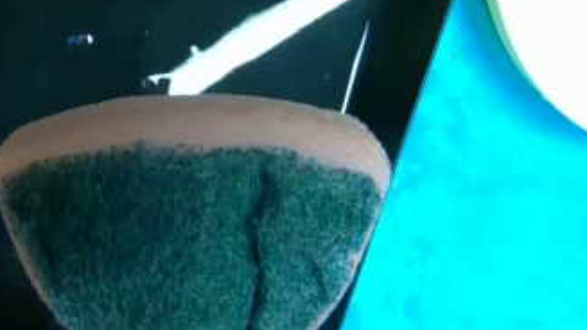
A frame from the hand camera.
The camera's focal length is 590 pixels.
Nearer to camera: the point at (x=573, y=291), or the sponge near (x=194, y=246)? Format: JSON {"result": "sponge near (x=194, y=246)"}
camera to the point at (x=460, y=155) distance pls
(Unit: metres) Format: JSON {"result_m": 0.262}
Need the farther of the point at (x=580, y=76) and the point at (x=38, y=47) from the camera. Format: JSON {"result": "point at (x=580, y=76)"}
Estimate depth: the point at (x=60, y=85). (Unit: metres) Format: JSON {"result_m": 0.208}
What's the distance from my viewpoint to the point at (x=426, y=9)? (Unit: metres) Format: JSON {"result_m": 0.220}
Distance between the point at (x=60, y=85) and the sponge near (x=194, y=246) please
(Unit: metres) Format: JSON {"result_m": 0.161}
